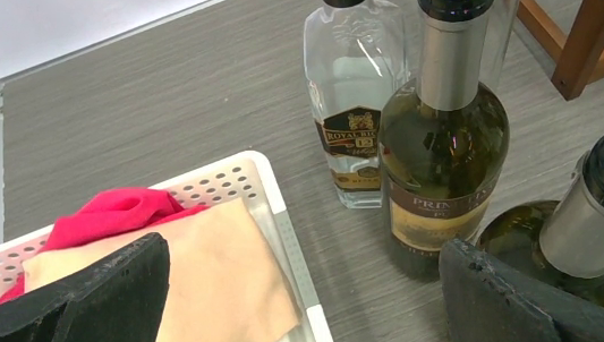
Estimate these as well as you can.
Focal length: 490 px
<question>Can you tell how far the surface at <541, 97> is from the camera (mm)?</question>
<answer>481 millimetres</answer>
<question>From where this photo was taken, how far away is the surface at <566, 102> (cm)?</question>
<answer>47.3 centimetres</answer>
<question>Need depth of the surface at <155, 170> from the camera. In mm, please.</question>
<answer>527 millimetres</answer>
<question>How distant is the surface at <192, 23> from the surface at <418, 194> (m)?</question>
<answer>0.455 metres</answer>
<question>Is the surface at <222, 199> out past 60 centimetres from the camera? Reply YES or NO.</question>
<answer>NO</answer>
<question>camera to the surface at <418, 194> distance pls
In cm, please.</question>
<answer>27.0 centimetres</answer>
